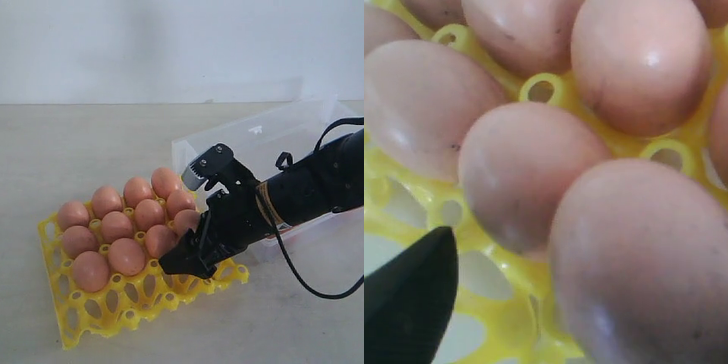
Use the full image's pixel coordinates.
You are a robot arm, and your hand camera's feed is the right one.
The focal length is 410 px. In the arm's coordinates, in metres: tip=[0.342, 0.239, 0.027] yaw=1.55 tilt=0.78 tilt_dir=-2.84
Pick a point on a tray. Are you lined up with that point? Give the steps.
Tray: at (491, 272)
Spot straight below the gripper: (588, 254)
Error right in the picture ≈ -0.036 m
Error up in the picture ≈ -0.005 m
Picture right, in the arm's axes = (cos(yaw), sin(yaw)) = (cos(1.55), sin(1.55)) = (0.021, 1.000)
Picture up, in the arm's axes = (-sin(yaw), cos(yaw)) = (-1.000, 0.021)
Move = error right * picture right + error up * picture up = -0.036 * (0.021, 1.000) + (-0.005) * (-1.000, 0.021) = (0.004, -0.036) m
Goal = tip + move = (0.342, 0.239) + (0.004, -0.036) = (0.346, 0.203) m
Length of the move = sqrt(0.004^2 + (-0.036)^2) = 0.036 m
Lined up (within 0.02 m)? 0.036 >= 0.02, so no
